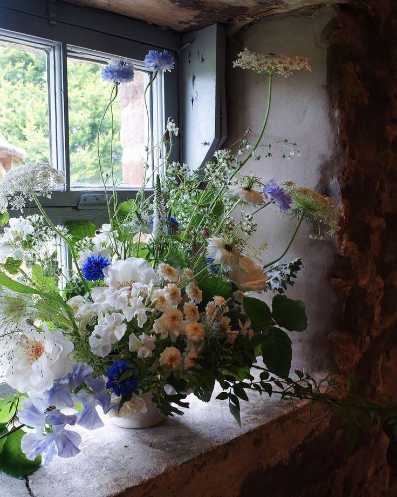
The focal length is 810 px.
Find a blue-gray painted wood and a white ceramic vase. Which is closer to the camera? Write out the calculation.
Blue-gray painted wood: pixel (202, 94), depth ~ 175.9 cm
White ceramic vase: pixel (137, 413), depth ~ 145.2 cm
Compare the depths: 145.2 < 175.9
Closer to the camera: white ceramic vase
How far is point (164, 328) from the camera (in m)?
1.311
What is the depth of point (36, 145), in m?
1.550
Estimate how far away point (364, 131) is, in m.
1.720
